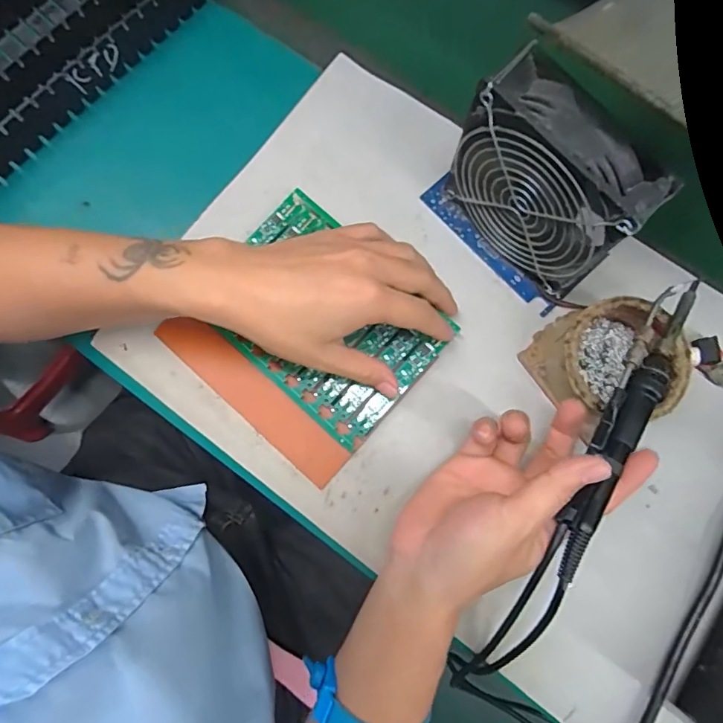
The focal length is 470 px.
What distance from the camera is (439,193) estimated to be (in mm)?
380

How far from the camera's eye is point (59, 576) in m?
0.30

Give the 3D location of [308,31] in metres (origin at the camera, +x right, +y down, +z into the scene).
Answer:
(-0.050, -0.312, 0.446)

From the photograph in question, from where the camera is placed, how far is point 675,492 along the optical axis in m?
0.34

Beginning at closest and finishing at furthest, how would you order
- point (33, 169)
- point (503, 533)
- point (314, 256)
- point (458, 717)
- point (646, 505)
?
1. point (503, 533)
2. point (314, 256)
3. point (646, 505)
4. point (33, 169)
5. point (458, 717)

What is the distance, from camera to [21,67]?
0.37m

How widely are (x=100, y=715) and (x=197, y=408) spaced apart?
0.18 m

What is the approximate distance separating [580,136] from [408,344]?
0.17 metres

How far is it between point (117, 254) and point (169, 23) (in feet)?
0.83

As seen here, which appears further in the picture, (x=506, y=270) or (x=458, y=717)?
(x=458, y=717)

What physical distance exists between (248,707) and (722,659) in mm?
312

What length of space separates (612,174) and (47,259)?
33.0cm

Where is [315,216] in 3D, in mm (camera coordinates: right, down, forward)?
(-36, -112, 364)

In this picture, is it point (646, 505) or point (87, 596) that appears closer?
point (87, 596)

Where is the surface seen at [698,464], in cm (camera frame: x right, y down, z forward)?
(24.4, 7.5, 34.1)

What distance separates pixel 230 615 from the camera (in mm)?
378

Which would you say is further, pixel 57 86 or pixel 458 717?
pixel 458 717

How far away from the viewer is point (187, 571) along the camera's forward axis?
1.236ft

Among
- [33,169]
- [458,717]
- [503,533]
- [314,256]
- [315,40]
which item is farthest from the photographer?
[458,717]

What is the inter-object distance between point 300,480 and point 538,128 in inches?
10.62

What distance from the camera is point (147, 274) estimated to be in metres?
0.28

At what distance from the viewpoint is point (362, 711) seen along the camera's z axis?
287 millimetres

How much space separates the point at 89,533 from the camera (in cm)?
33.9
